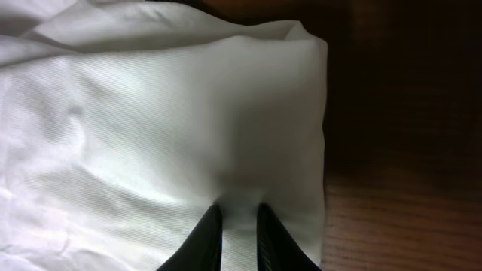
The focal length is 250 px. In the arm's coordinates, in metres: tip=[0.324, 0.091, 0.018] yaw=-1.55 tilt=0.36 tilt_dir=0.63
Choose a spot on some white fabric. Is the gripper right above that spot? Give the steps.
White fabric: pixel (163, 98)
Where the gripper would land: (239, 220)
Gap right in the picture ≈ -0.031 m
Gap up in the picture ≈ 0.049 m
Picture right, in the arm's axes = (cos(yaw), sin(yaw)) = (cos(-1.55), sin(-1.55)) = (0.021, -1.000)
Picture up, in the arm's axes = (-sin(yaw), cos(yaw)) = (1.000, 0.021)
Move = gap right × picture right + gap up × picture up = -0.031 × (0.021, -1.000) + 0.049 × (1.000, 0.021) = (0.048, 0.032) m
Target = tip + move = (0.324, 0.091) + (0.048, 0.032) = (0.372, 0.123) m
Length of the move = √(0.048² + 0.032²) = 0.058 m
Lined up (within 0.02 m)? 0.058 ≥ 0.02, so no
